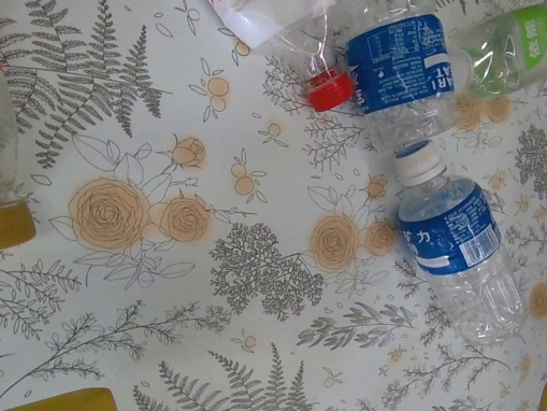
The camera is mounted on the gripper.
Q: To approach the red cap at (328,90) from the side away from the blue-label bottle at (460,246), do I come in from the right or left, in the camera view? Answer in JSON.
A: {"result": "left"}
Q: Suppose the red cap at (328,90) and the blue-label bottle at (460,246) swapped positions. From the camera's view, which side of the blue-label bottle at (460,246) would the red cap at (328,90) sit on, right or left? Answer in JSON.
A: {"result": "right"}
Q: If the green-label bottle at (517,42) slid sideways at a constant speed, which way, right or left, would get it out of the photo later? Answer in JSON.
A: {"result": "left"}
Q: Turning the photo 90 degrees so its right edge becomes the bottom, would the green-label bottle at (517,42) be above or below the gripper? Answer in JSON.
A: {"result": "below"}
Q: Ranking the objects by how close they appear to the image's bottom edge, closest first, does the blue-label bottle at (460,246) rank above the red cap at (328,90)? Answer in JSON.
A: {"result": "yes"}
